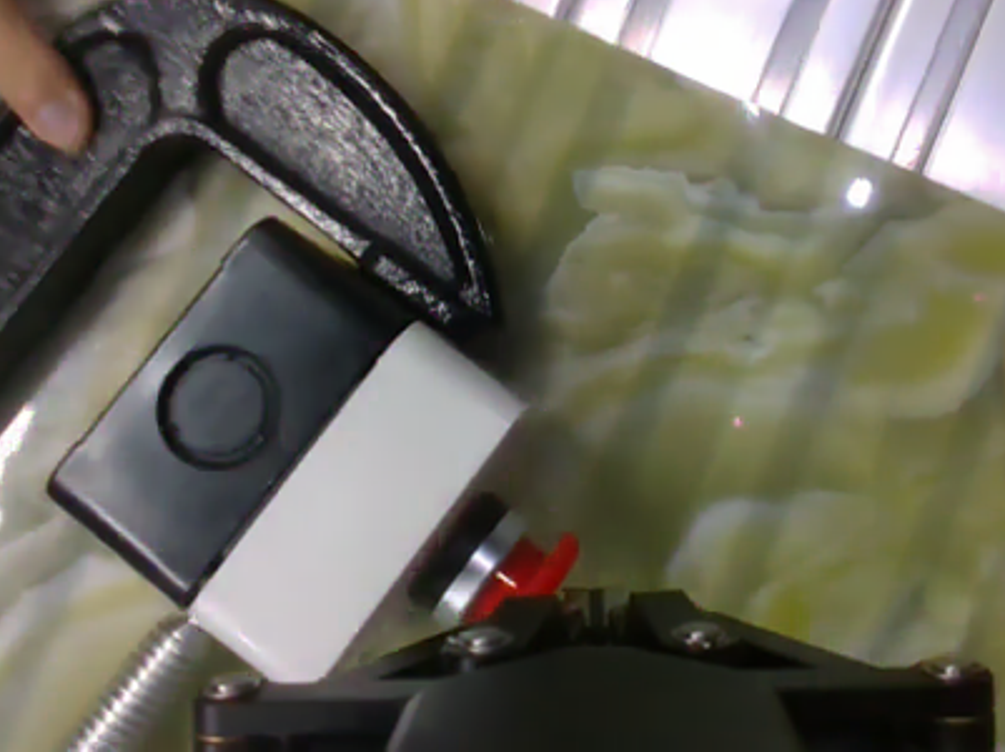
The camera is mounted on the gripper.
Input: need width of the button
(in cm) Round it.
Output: Around 2 cm.
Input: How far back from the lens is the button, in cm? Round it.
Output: Around 23 cm.
